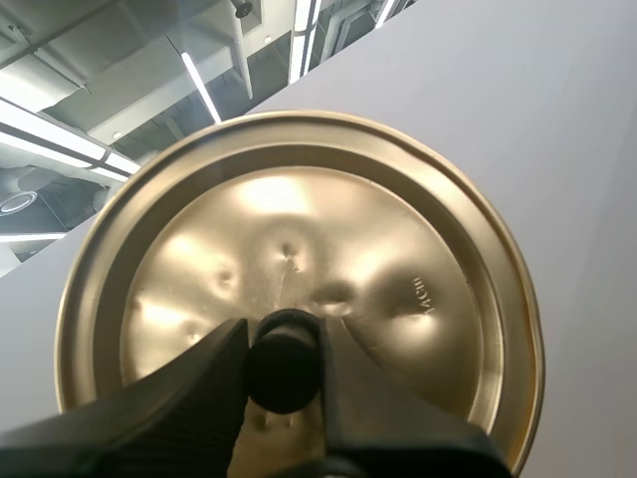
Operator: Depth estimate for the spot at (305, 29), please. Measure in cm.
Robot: I'd say 184.0 centimetres.
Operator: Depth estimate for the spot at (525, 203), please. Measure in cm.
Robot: I'd say 49.4 centimetres.
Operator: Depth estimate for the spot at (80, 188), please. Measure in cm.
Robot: I'd say 140.4 centimetres.
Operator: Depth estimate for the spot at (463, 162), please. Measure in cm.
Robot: I'd say 48.1 centimetres.
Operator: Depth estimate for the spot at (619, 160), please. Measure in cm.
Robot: I'd say 51.1 centimetres.
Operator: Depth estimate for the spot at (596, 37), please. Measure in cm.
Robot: I'd say 51.1 centimetres.
